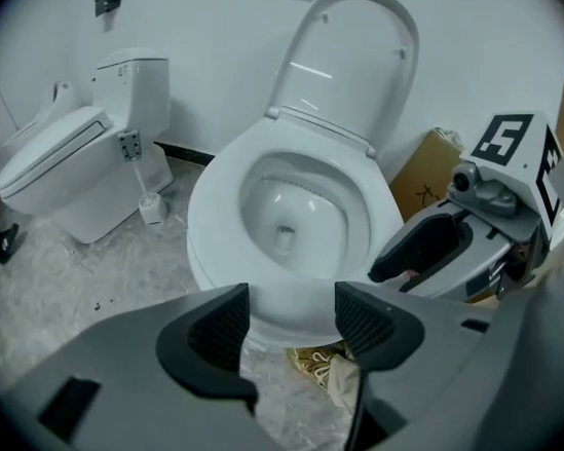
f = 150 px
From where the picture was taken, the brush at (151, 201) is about 559mm away.
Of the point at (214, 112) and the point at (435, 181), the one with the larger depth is the point at (214, 112).
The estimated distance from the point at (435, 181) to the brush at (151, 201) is 1295mm.
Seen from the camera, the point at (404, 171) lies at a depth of 637mm.
